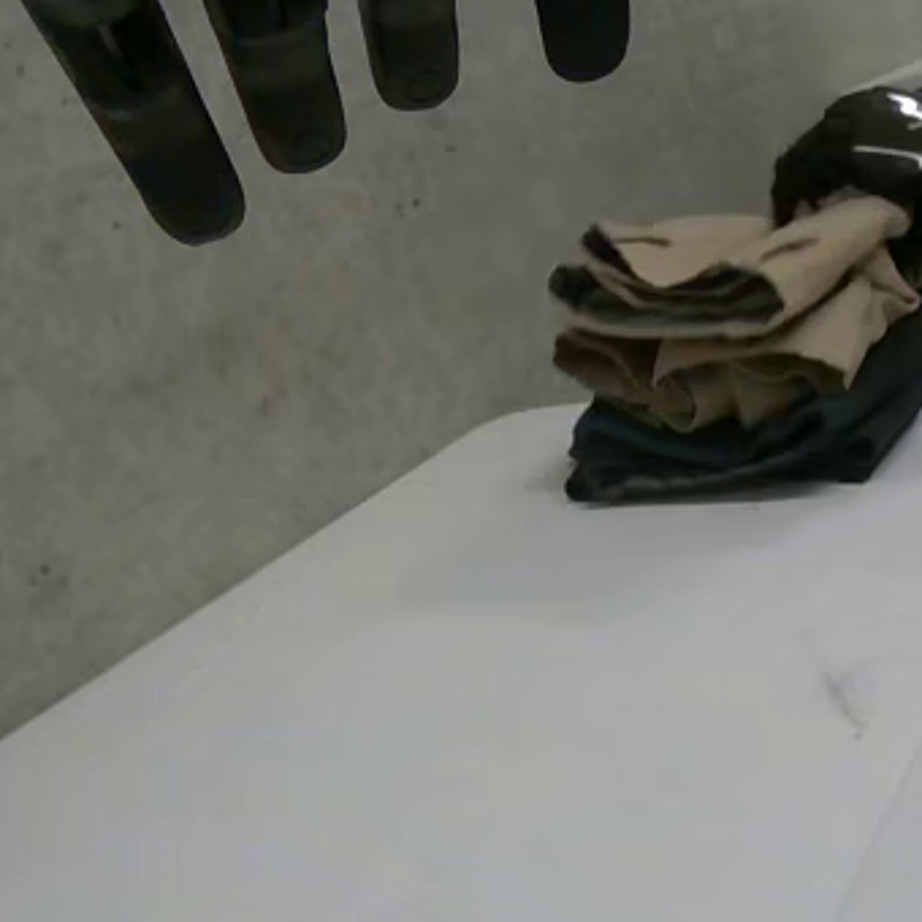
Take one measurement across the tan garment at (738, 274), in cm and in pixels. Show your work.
Actual size ~ 18.0 cm
Edge pixels: (557, 295), (864, 260)
Size in pixels = sqrt((864 - 557)**2 + (295 - 260)**2) = 309 px
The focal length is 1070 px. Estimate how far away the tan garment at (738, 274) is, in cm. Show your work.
Distance from the camera = focal length * actual size / size in pixels = 1070 * 18.0 / 309 = 62.3 cm
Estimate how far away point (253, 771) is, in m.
0.491
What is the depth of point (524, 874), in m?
0.365
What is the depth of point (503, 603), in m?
0.584
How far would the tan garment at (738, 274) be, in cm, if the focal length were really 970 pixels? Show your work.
Distance from the camera = focal length * actual size / size in pixels = 970 * 18.0 / 309 = 56.5 cm
